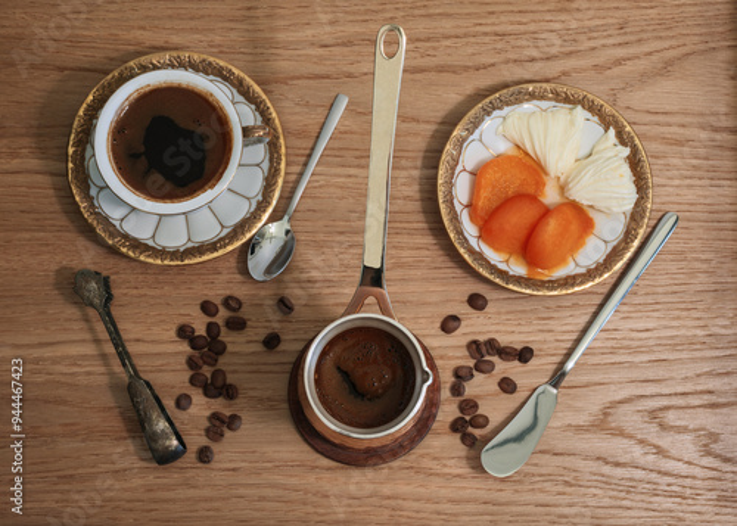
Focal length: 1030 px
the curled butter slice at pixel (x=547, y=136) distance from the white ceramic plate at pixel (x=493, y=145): 1.2 in.
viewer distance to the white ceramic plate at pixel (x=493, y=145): 23.0 in.
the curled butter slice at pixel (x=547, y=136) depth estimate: 22.5 in.
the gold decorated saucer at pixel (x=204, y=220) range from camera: 22.5 in.
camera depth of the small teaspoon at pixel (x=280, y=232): 23.0 in.
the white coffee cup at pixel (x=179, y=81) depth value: 21.7 in.
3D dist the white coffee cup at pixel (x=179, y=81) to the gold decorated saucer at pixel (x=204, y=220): 3.0 in.
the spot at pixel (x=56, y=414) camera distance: 22.9 in.
